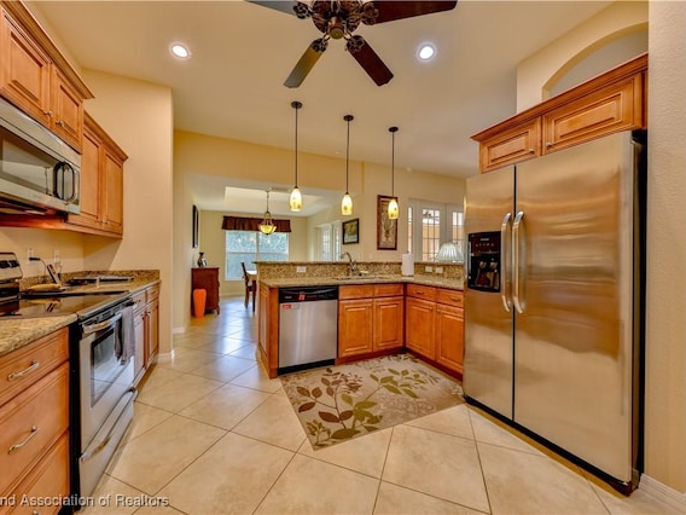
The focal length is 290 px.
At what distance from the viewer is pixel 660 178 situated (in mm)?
1464

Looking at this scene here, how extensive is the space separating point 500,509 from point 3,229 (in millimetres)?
3299

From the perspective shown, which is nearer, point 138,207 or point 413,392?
point 413,392

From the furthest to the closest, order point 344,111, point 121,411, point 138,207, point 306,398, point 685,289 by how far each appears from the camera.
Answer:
point 344,111, point 138,207, point 306,398, point 121,411, point 685,289

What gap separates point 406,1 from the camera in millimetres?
1528

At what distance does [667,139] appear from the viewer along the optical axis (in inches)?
56.7

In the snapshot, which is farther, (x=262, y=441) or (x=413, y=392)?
(x=413, y=392)

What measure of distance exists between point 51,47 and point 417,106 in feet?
10.4

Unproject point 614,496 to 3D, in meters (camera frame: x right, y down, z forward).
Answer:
(1.34, 1.19, 1.47)

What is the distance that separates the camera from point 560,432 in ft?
5.61

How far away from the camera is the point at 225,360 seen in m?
3.14

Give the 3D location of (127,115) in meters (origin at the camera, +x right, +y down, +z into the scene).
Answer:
(-2.21, -1.45, 2.87)

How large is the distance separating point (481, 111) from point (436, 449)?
142 inches

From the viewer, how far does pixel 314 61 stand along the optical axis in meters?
1.97

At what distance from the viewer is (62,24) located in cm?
218

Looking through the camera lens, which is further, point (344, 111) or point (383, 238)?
point (383, 238)

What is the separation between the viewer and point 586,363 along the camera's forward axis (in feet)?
5.25

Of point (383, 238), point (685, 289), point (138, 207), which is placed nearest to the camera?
point (685, 289)

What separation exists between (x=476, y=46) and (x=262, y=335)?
334 cm

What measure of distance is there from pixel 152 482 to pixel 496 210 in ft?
8.65

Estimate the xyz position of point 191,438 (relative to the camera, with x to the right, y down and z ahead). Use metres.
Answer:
(-0.98, 1.16, 1.82)

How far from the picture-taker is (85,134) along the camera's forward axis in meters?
2.14

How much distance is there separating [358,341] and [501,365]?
1.46 metres
